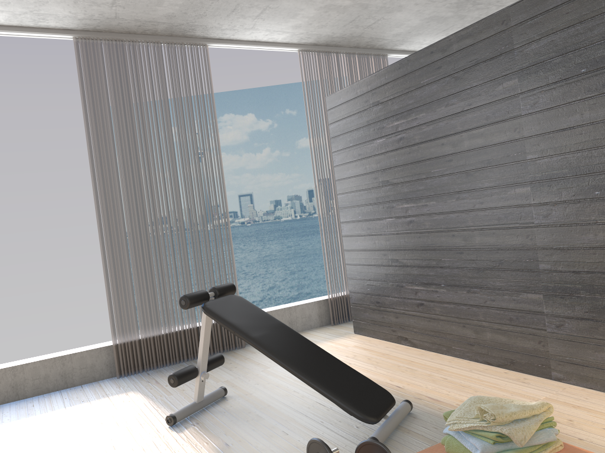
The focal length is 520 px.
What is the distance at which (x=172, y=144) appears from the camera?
4465mm

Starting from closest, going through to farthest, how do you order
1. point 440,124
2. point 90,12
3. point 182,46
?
point 440,124, point 90,12, point 182,46

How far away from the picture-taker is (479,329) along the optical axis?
3.42 m

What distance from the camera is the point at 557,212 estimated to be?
2.84m

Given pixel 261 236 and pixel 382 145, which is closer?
pixel 382 145

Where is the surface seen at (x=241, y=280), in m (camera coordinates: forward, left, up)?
(34.03, 3.93, -3.51)

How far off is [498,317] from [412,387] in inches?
27.6

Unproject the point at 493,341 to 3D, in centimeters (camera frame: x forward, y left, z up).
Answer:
(333, -121, -73)

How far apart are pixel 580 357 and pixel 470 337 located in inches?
30.5

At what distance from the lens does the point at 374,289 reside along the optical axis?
4.38 meters

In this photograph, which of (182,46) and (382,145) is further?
(182,46)

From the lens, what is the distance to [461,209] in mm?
3440

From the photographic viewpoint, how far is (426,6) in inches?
177

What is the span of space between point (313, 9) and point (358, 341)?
2.77 meters

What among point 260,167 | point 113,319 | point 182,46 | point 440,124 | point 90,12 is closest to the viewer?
point 440,124

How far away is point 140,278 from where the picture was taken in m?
4.28

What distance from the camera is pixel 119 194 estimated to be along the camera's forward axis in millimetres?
4246

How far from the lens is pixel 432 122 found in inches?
141

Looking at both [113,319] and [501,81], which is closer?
[501,81]

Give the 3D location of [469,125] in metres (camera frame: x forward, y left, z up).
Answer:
(3.30, -1.05, 0.64)

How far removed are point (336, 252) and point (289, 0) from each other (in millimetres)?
2360

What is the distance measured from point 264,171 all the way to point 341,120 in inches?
1166

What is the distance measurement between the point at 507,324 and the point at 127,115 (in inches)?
129
